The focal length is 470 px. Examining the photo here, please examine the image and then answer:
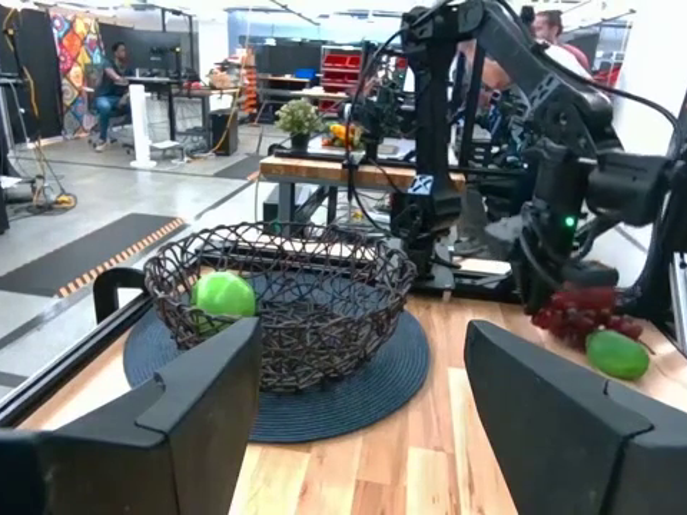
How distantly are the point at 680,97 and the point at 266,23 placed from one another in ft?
14.446

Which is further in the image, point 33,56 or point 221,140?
point 221,140

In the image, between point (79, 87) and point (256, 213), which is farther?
point (79, 87)

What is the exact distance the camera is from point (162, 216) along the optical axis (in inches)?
143.54

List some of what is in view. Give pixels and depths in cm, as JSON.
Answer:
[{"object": "basket", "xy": [286, 306], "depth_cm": 65.8}]

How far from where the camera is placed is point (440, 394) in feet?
1.672

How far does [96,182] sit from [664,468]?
5.077m

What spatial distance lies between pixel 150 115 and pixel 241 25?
1514mm

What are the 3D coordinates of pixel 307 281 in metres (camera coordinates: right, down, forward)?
(-0.059, 0.038, 0.745)

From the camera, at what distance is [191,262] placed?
761 mm

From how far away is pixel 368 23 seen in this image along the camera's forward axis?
5.223 metres

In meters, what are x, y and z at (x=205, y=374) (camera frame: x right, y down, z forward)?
(-0.022, 0.019, 0.074)

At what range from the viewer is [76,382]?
19.01 inches

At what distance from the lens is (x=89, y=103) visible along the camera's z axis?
5.541 meters

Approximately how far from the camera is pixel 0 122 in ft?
12.111

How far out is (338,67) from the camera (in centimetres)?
533.7

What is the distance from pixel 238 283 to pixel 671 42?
547.7 centimetres

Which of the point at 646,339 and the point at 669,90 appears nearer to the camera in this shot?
the point at 646,339
